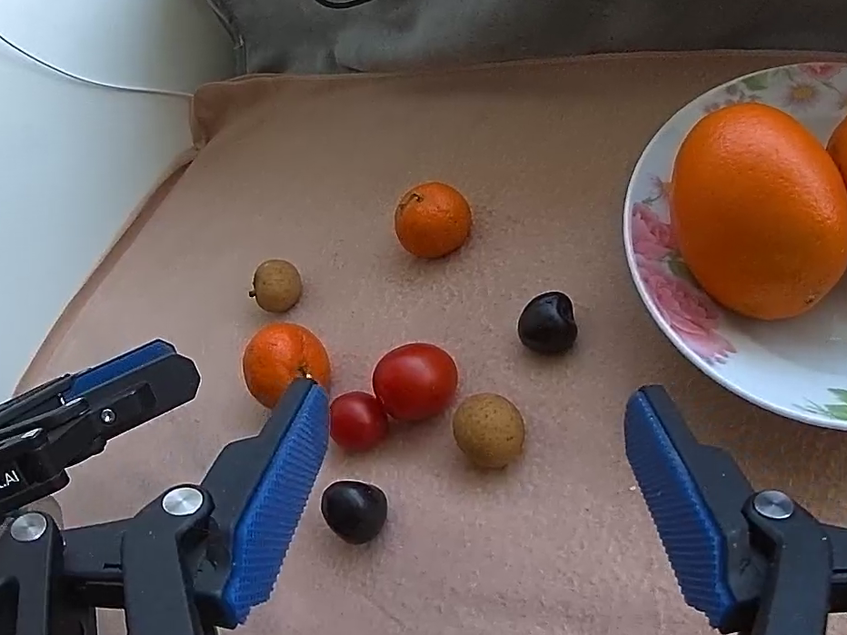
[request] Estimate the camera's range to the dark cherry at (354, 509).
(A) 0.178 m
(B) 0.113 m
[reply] A
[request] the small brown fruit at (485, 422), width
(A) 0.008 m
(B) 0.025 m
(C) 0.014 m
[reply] B
